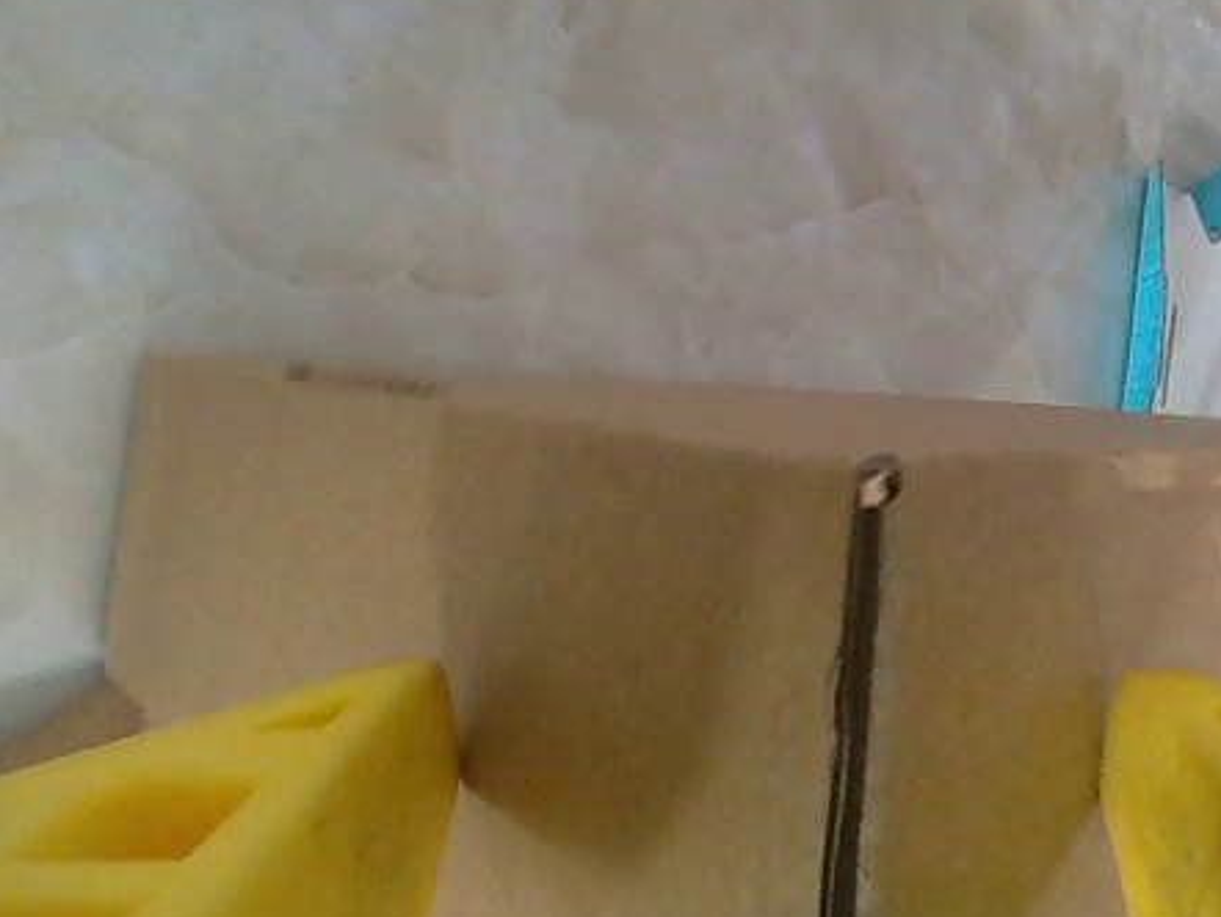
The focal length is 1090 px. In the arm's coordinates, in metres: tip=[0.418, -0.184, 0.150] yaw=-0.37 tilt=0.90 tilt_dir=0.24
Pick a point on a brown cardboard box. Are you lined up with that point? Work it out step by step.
Brown cardboard box: at (614, 556)
Going straight down, the gripper lands at: (781, 720)
Gap right in the image ≈ -0.011 m
Gap up in the image ≈ 0.015 m
Image right, in the arm's axes = (cos(yaw), sin(yaw)) = (cos(-0.37), sin(-0.37)) = (0.932, -0.362)
Image up, in the arm's axes = (-sin(yaw), cos(yaw)) = (0.362, 0.932)
Move = gap right × image right + gap up × image up = -0.011 × (0.932, -0.362) + 0.015 × (0.362, 0.932) = (-0.005, 0.018) m
Goal = tip + move = (0.418, -0.184) + (-0.005, 0.018) = (0.413, -0.166) m
Distance to move = √((-0.005)² + 0.018²) = 0.019 m
Lined up (within 0.02 m)? 0.019 < 0.02, so yes
